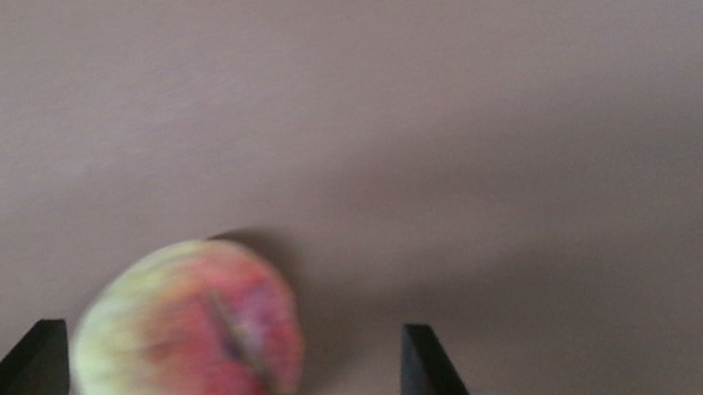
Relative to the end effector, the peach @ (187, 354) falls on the left.
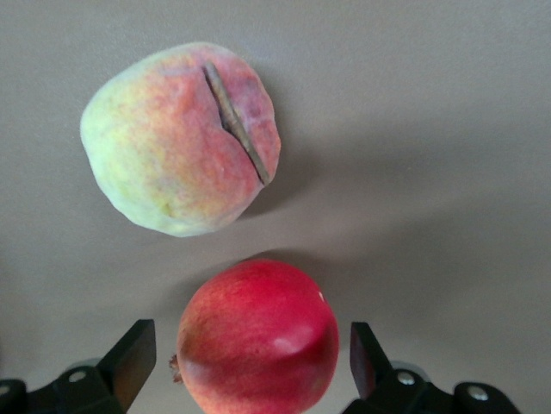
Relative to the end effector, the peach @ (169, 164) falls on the left.
